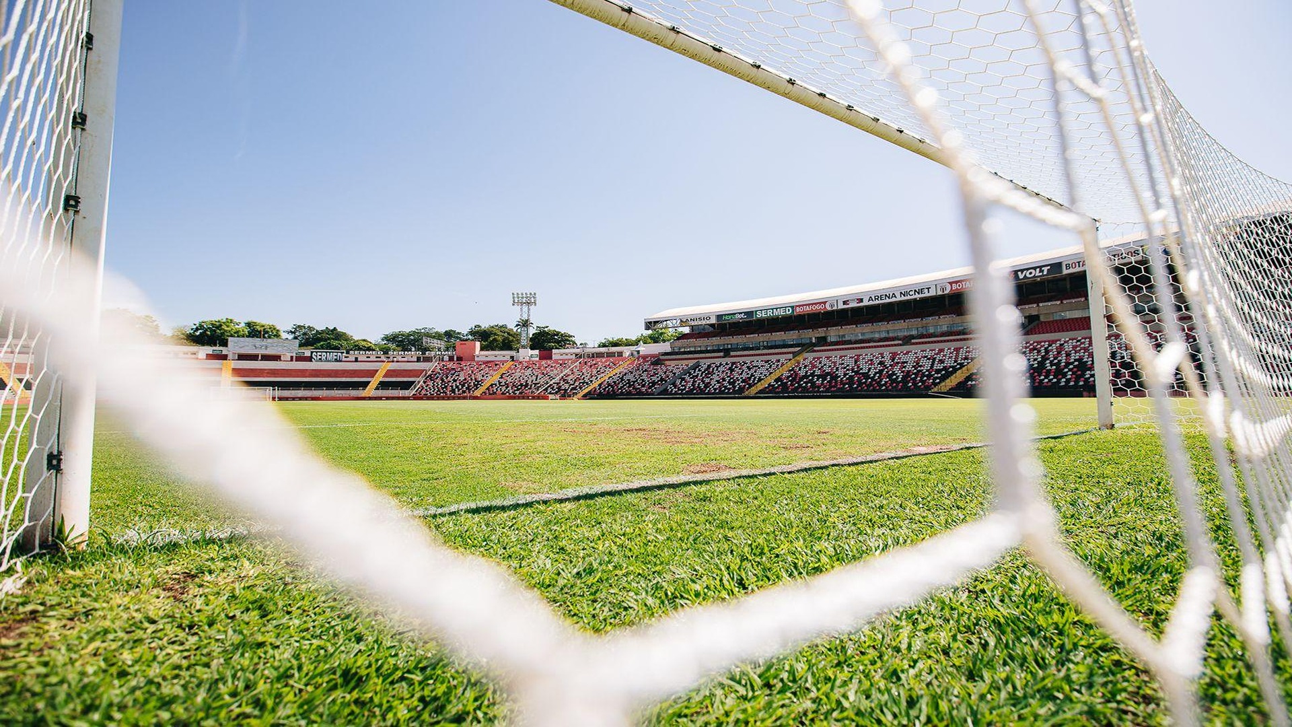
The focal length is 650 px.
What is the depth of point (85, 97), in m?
3.999
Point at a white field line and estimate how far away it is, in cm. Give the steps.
Pixel: (692, 480)
Edges: (412, 511), (1079, 433)
Apparent size = sqrt((1079 - 412)**2 + (511 - 433)**2) = 672 px
True size ~ 480.0 cm
Distance from the camera = focal length * true size / apparent size = 650 * 480.0 / 672 = 464.3 cm
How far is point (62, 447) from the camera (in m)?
3.975
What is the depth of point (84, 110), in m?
3.994
